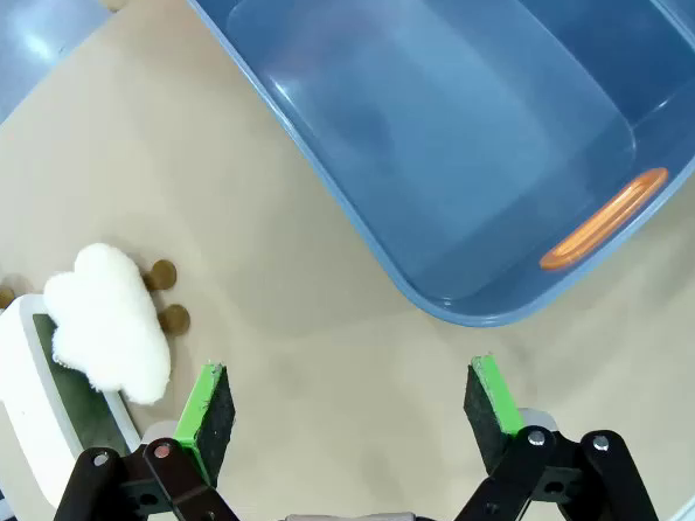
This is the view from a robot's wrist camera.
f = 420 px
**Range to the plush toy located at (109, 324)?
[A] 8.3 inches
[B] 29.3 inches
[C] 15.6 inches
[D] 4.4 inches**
A

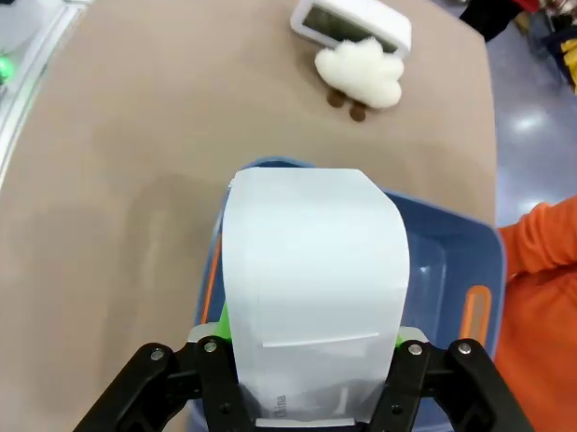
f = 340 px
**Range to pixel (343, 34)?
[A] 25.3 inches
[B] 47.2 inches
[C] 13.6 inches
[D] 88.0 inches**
C

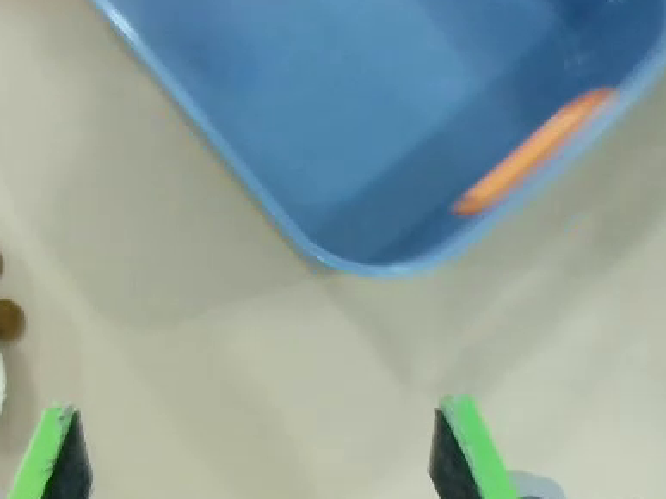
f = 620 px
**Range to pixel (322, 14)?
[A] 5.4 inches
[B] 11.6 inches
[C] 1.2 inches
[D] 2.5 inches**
B

